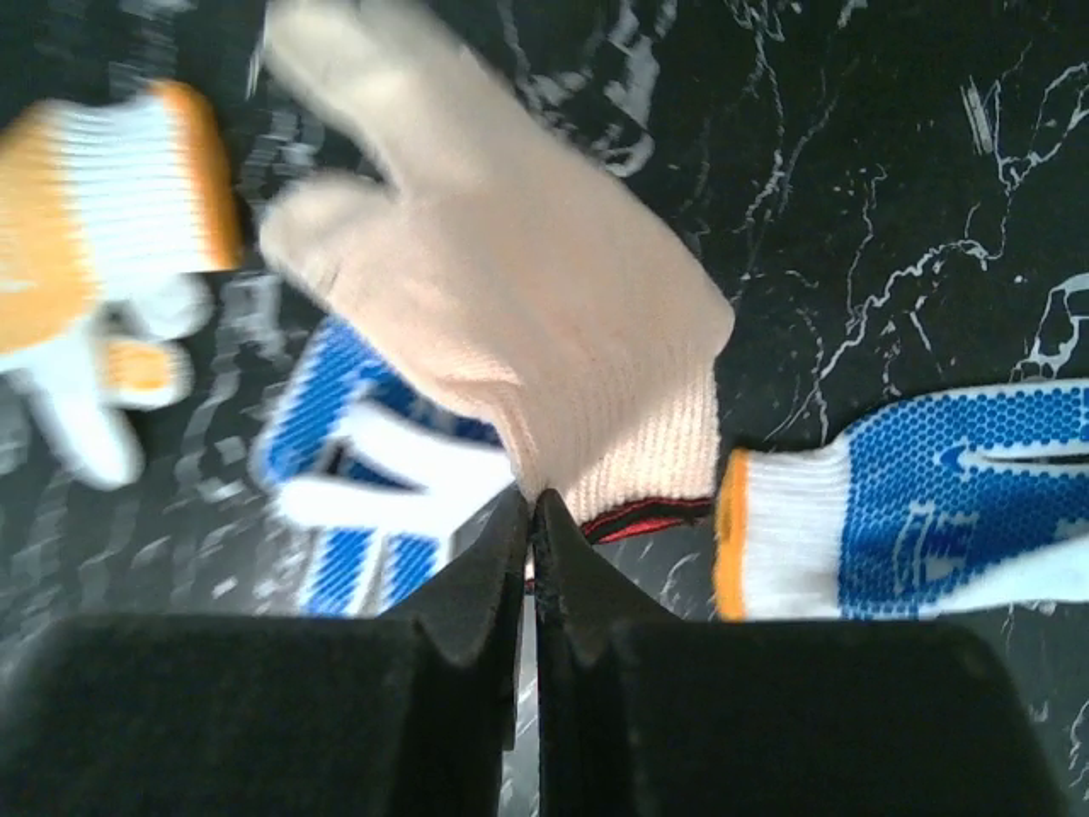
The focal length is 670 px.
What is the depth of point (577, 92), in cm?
26.2
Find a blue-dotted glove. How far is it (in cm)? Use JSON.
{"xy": [946, 502], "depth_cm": 27.1}
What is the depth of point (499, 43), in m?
0.261
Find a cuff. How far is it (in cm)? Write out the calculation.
Position in the image: (780, 514)
Endpoints: (717, 529), (841, 529)
Size in pixels = 841 - 717 = 124 px
Physical size: about 5.1 cm
Distance = focal length * physical size / size in pixels = 670 * 5.1 / 124 = 27.6 cm
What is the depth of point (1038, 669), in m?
0.289
